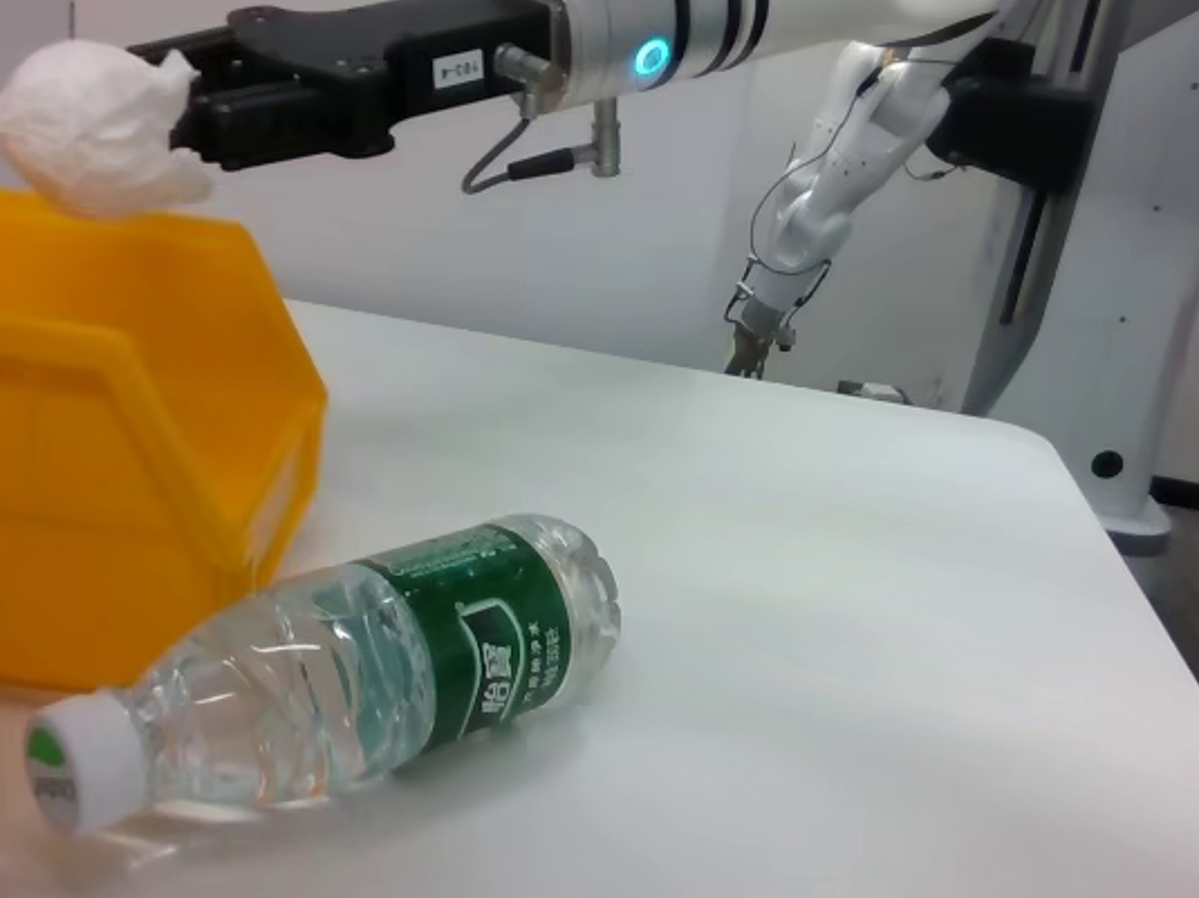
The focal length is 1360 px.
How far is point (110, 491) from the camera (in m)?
0.379
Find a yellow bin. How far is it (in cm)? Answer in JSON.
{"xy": [126, 388], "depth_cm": 36.1}
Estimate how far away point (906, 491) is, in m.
0.658
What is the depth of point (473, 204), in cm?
82.5
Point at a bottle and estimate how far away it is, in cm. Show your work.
Pixel: (364, 666)
Edge pixels: (33, 791), (609, 572)
Span in pixels = √((609 - 33)² + (791 - 572)²) = 616 px
Actual span ≈ 17.6 cm
Depth = focal length × actual span / span in pixels = 1360 × 17.6 / 616 = 38.9 cm
